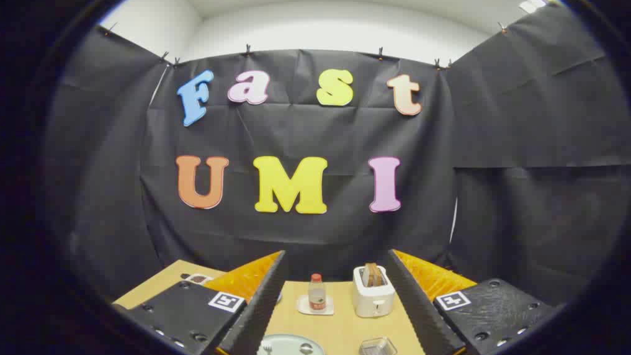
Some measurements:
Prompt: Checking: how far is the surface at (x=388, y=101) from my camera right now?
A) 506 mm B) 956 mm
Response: B

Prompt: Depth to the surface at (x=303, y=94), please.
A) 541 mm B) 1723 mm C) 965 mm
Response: C

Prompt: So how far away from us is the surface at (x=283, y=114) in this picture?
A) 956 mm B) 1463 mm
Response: A

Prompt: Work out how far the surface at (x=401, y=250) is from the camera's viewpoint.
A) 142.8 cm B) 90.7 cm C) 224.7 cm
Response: B

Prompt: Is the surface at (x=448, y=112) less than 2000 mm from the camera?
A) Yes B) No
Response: A

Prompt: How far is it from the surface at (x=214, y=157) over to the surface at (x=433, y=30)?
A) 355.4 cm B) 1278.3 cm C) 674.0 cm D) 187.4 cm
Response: D

